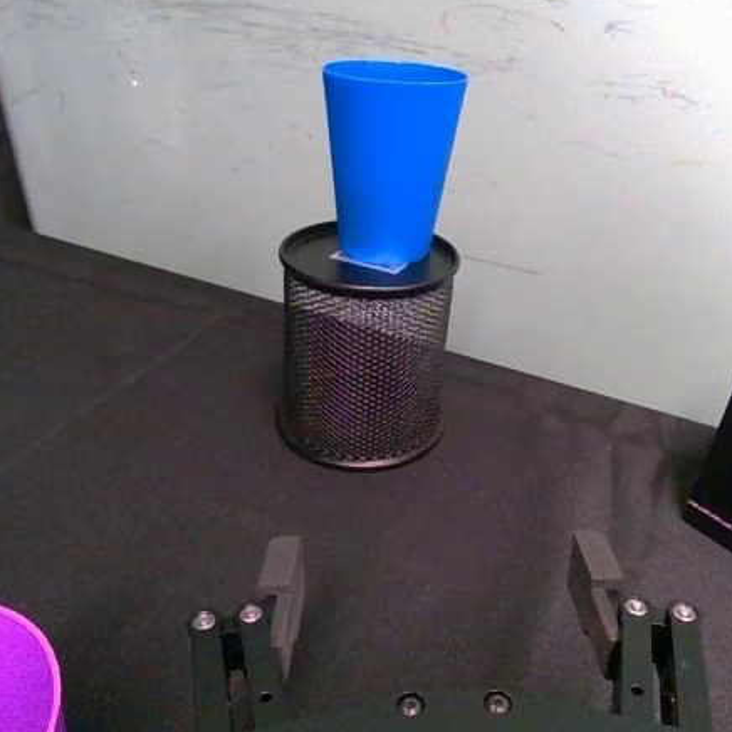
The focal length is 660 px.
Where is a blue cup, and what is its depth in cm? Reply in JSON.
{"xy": [392, 111], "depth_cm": 25.5}
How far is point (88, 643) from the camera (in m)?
0.233
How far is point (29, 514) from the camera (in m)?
0.283
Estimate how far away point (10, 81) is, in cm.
87.4
